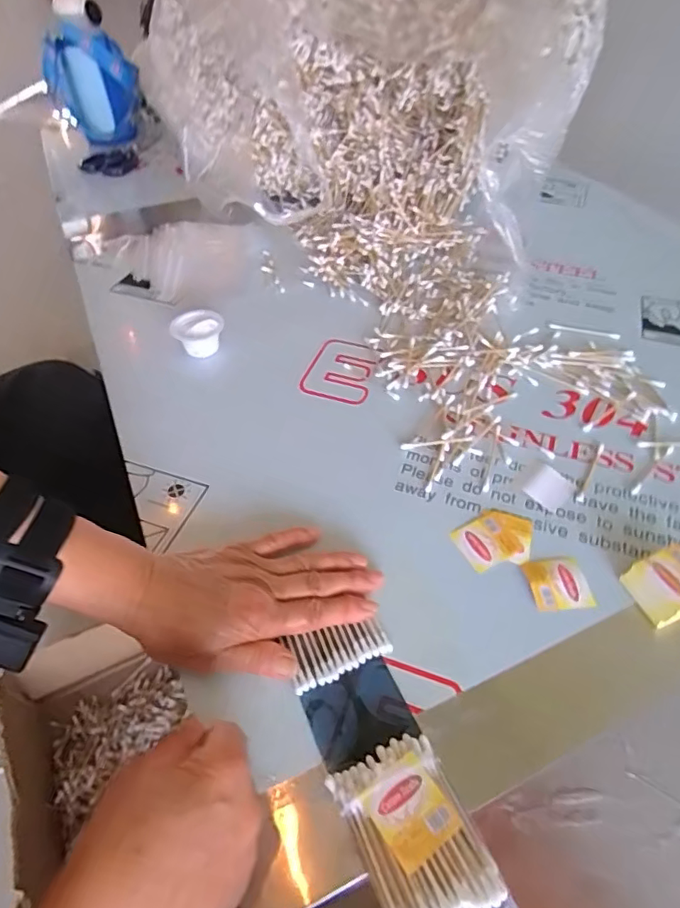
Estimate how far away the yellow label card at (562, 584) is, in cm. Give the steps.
Opposite edges: (520, 565), (595, 606)
Real size ≈ 6.1 cm
Size in the image = √((595 - 520)² + (606 - 565)²) = 85 px
Focal length ≈ 540 px
Depth = focal length · real size / size in the image = 540 · 6.1 / 85 = 38.8 cm
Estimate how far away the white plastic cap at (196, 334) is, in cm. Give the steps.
Opposite edges: (169, 328), (224, 328)
Real size ≈ 5.9 cm
Size in the image = 224 - 169 = 55 px
Depth = focal length · real size / size in the image = 540 · 5.9 / 55 = 57.9 cm
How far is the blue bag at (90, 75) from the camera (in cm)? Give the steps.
Opposite edges: (48, 30), (136, 135)
Real size ≈ 24.0 cm
Size in the image = √((136 - 48)² + (135 - 30)²) = 137 px
Depth = focal length · real size / size in the image = 540 · 24.0 / 137 = 94.6 cm
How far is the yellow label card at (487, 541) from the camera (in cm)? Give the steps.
Opposite edges: (450, 537), (532, 537)
Real size ≈ 6.4 cm
Size in the image = 532 - 450 = 82 px
Depth = focal length · real size / size in the image = 540 · 6.4 / 82 = 42.1 cm
